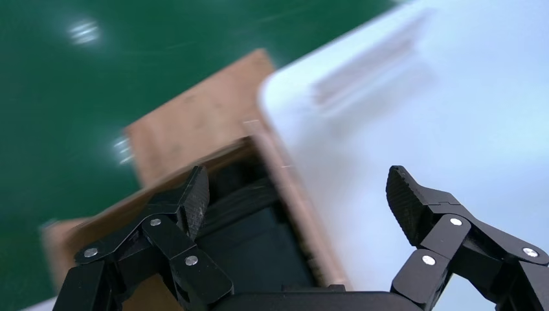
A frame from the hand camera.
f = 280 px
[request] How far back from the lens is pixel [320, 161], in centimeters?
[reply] Depth: 45.8 cm.
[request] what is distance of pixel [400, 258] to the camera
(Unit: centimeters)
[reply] Around 44.2 cm.
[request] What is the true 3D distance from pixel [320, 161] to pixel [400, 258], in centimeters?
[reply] Around 19.8 cm, point to point.
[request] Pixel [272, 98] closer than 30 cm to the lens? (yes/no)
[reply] No
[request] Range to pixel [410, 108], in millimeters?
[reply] Its depth is about 449 mm.
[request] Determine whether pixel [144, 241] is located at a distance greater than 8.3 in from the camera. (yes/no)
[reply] No
